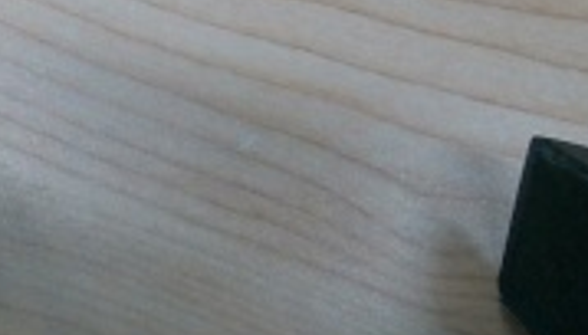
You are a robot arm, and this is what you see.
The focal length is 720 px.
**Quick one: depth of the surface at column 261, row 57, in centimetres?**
12.1 cm

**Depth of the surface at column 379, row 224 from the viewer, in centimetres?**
11.2 cm

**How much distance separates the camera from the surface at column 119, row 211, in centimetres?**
10.5 cm

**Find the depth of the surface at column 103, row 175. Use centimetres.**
10.7 cm

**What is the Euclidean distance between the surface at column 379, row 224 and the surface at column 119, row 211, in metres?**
0.039 m

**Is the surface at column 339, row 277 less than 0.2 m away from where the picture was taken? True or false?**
True

